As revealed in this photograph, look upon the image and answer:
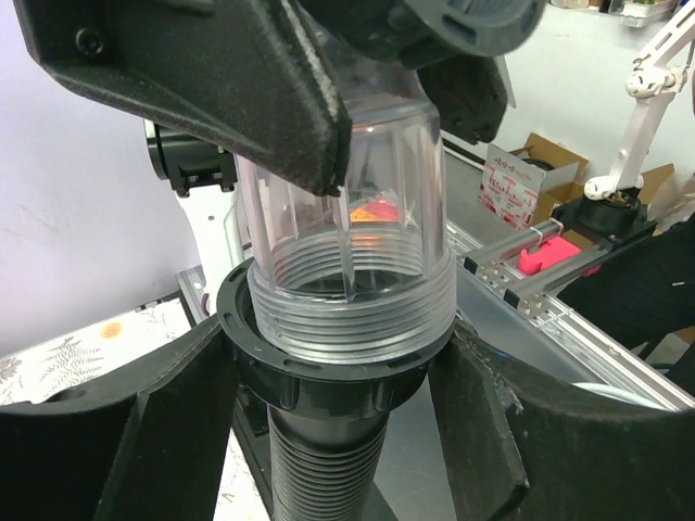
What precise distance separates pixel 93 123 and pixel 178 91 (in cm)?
63.6

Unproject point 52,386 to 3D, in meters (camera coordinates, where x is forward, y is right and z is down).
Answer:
(0.648, -0.441, 0.189)

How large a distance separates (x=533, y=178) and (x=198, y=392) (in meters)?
2.186

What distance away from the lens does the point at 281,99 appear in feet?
0.219

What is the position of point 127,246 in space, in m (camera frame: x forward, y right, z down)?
(0.740, -0.369, -0.031)

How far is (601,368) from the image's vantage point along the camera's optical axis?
0.661 metres

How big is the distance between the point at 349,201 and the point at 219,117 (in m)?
0.032

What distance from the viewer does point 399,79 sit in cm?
9.1

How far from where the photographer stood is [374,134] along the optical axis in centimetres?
8.9

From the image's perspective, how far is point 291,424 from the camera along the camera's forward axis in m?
0.126

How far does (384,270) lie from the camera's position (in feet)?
0.330

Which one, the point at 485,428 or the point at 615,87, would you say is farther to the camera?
the point at 615,87

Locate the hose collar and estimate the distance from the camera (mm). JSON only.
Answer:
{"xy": [327, 380], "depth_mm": 98}

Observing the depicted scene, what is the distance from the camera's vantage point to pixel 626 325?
0.913 m

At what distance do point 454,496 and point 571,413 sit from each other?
2.48 inches

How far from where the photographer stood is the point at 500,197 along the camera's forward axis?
2.254m

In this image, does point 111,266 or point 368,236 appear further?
point 111,266
